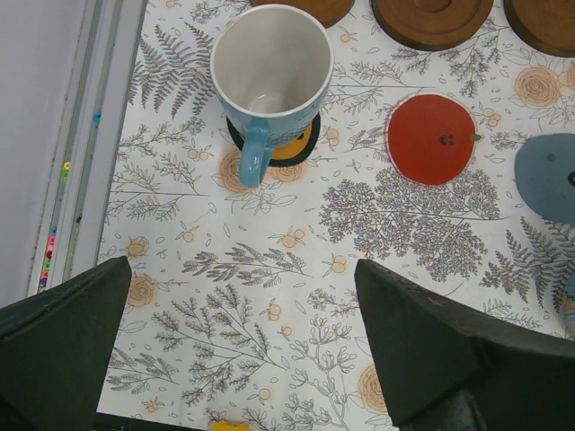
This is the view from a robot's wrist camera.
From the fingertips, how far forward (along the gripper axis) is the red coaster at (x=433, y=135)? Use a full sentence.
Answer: Moving straight along its axis, the tool tip reaches the level of the red coaster at (x=433, y=135) after 0.200 m.
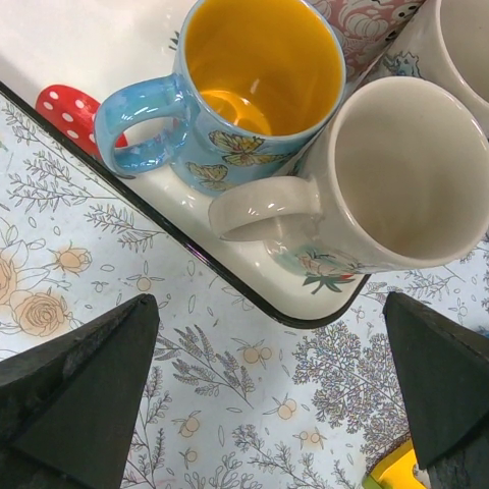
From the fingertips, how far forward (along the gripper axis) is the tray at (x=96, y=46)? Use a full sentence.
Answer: Moving straight along its axis, the tool tip reaches the level of the tray at (x=96, y=46) after 0.222 m.
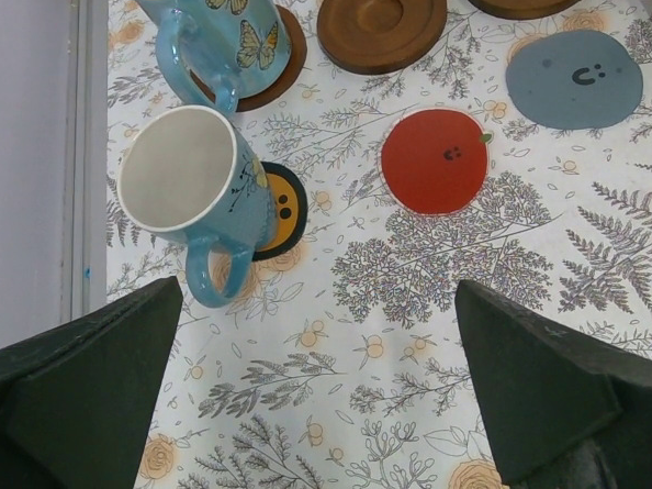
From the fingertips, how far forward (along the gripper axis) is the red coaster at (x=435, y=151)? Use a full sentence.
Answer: Moving straight along its axis, the tool tip reaches the level of the red coaster at (x=435, y=151) after 0.189 m.
